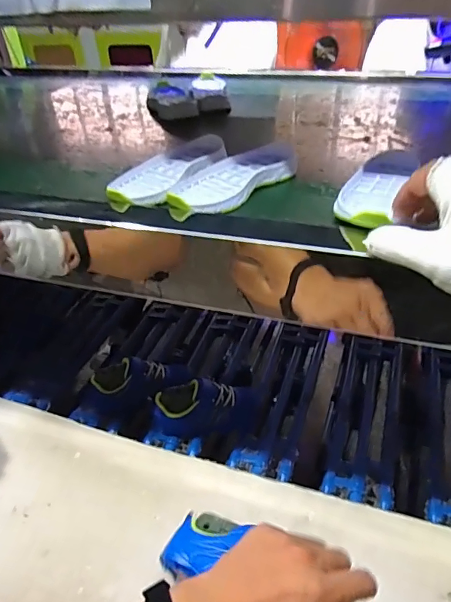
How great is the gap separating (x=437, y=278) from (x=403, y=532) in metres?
0.319

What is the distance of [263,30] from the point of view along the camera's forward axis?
5.064 feet

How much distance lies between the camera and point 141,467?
577mm

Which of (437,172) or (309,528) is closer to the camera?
(437,172)

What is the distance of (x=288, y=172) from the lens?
560mm

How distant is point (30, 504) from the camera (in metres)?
0.536

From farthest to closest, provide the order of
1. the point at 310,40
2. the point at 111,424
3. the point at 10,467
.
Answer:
the point at 310,40, the point at 111,424, the point at 10,467

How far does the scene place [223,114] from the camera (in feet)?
2.683

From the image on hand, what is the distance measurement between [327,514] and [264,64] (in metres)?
1.460

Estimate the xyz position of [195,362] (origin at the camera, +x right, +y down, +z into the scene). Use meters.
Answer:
(-0.057, 0.119, 0.845)

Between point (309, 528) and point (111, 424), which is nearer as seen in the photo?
point (309, 528)

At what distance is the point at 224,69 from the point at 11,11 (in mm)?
1193

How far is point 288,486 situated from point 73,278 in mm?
488

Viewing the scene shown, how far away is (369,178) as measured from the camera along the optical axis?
0.520 metres

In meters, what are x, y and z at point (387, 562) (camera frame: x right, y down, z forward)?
(0.175, 0.284, 0.470)

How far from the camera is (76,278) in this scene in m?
0.784

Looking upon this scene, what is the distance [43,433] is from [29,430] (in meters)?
0.021

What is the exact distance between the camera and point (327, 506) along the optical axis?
1.721 feet

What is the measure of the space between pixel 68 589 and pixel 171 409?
0.896 feet

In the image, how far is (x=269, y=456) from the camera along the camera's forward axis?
0.664 meters

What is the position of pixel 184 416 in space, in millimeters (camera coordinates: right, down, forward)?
(-63, 178, 677)

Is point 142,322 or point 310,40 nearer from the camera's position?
point 142,322

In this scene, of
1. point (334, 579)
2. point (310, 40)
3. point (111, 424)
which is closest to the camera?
point (334, 579)
